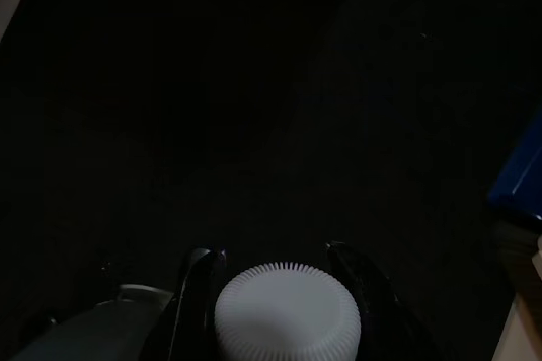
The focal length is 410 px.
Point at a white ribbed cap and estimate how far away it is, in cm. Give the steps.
Position in the image: (286, 316)
Opposite edges: (219, 341), (358, 341)
Size in the image = 358 − 219 = 139 px
True size ≈ 2.4 cm
Depth = focal length × true size ÷ size in the image = 410 × 2.4 ÷ 139 = 7.1 cm
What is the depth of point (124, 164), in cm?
64.6
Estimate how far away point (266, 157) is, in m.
0.64
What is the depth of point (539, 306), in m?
0.62
